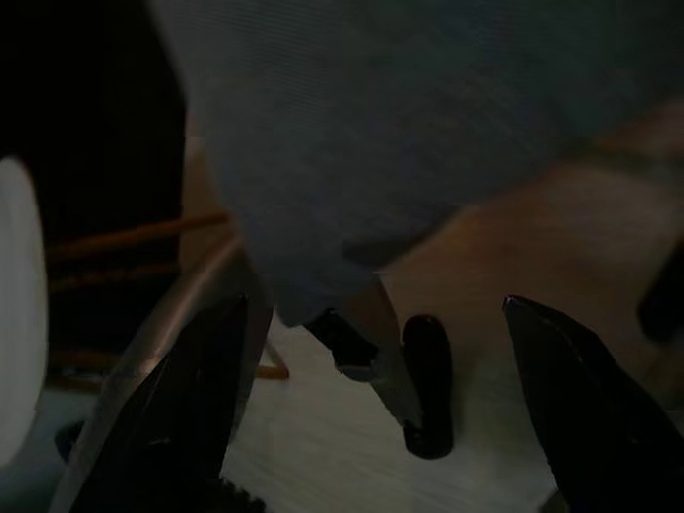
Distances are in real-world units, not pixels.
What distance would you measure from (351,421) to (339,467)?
78 millimetres

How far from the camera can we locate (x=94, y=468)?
65mm

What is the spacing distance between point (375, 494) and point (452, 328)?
0.28 m

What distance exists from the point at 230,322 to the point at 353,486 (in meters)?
0.67

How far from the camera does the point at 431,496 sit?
0.59 meters

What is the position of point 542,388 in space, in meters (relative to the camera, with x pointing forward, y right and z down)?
(0.092, 0.043, 0.029)

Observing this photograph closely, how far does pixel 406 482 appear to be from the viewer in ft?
2.01

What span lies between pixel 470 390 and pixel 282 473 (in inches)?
15.78

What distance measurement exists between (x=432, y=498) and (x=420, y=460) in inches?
1.96

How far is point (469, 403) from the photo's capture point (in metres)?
0.57

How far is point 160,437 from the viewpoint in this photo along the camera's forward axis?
0.07m

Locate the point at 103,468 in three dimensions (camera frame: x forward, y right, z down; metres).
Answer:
(0.064, -0.036, 0.032)

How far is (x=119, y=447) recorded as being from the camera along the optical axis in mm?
66

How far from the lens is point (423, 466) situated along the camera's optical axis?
60.1 centimetres

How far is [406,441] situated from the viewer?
572mm

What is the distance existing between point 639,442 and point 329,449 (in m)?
0.71

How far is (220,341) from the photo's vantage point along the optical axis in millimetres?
92

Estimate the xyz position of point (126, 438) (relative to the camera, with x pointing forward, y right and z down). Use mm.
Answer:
(67, -34, 29)
